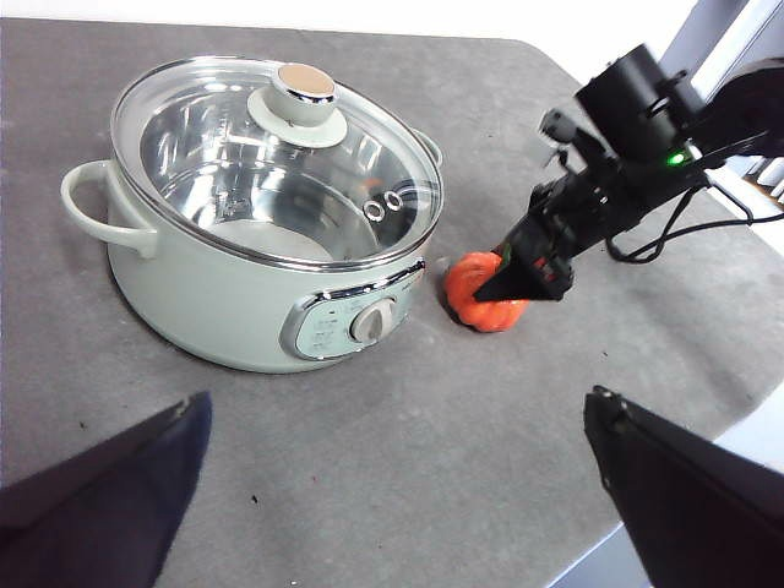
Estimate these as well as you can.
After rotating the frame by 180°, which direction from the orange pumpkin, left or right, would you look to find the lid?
right
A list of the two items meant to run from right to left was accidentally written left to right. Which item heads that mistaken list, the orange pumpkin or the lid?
the lid
